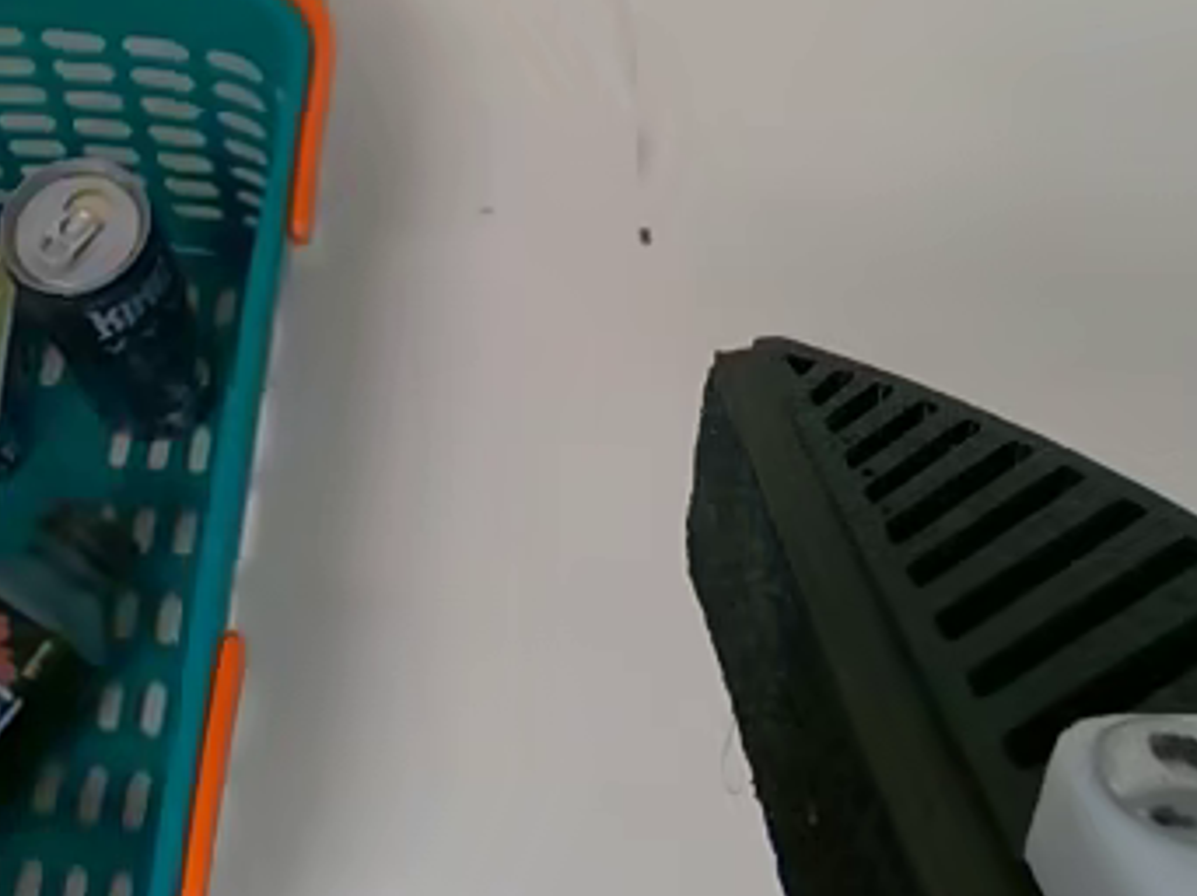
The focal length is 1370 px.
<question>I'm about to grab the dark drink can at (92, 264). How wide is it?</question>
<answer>2.1 inches</answer>
